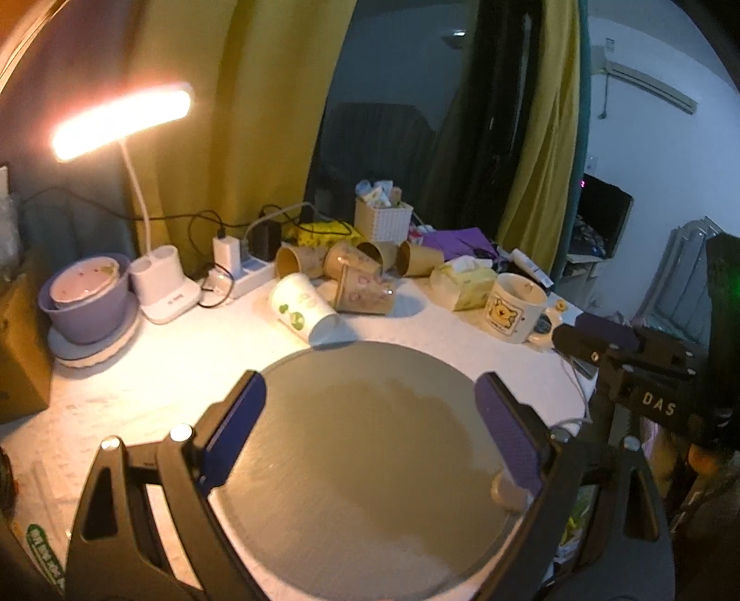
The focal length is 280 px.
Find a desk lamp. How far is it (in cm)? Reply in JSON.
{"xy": [165, 293], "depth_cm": 36.0}
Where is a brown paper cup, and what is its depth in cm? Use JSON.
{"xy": [415, 261], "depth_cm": 52.3}
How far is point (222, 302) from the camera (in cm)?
40.2
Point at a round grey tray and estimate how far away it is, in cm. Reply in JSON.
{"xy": [358, 487], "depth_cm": 21.1}
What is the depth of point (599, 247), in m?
1.263
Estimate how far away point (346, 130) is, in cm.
64.8
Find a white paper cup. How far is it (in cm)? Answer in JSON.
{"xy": [296, 303], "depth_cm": 35.2}
